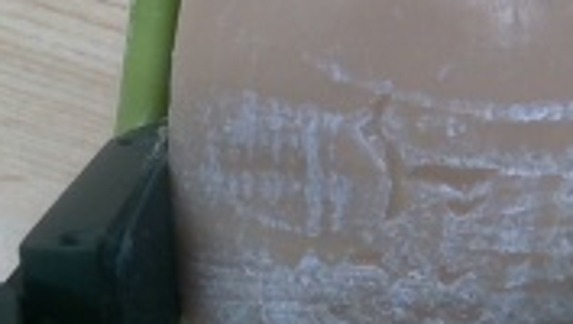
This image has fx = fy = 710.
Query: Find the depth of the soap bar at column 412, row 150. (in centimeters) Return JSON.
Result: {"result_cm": 7.0}
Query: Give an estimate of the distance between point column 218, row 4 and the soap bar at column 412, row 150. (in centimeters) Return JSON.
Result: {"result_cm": 2.5}
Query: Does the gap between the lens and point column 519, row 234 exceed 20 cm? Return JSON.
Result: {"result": false}
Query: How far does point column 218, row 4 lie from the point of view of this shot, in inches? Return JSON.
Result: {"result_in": 2.9}
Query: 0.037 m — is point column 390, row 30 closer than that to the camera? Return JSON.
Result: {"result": false}
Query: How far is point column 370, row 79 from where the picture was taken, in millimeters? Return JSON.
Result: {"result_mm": 68}
